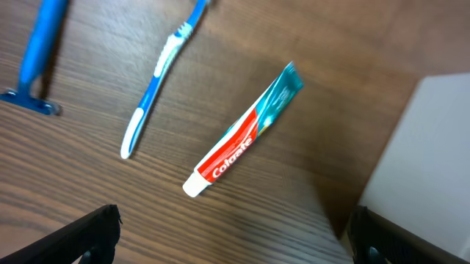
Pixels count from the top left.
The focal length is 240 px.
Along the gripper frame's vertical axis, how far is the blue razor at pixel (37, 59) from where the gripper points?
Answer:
up: 4.2 cm
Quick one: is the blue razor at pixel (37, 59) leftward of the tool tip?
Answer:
yes
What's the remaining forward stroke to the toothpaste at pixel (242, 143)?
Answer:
10.8 cm
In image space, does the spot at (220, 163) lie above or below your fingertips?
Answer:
above
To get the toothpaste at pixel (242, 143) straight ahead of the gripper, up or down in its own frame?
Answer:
down
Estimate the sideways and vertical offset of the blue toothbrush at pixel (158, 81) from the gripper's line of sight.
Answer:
left: 6.5 cm / up: 2.3 cm
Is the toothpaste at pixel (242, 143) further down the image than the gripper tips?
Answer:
no
